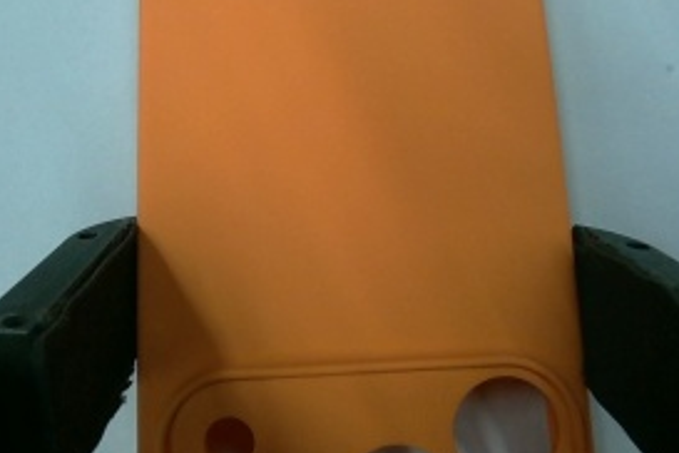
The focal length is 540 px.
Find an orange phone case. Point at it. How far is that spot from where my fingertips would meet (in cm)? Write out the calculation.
Where the fingertips would meet: at (341, 250), depth ≈ 11.2 cm
Orange phone case: at (359, 294), depth ≈ 8.2 cm
Ahead = object depth - fingertip depth = 8.2 - 11.2 = -3.0 cm
Right of the fingertips ≈ 0.0 cm
Down from the fingertips ≈ 0.5 cm
Straight-line distance = sqrt(ahead^2 + right^2 + down^2) = sqrt((-3.0)^2 + 0.0^2 + 0.5^2) = 3.0 cm
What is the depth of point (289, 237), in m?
0.083
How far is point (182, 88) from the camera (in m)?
0.088
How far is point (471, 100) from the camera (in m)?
0.088
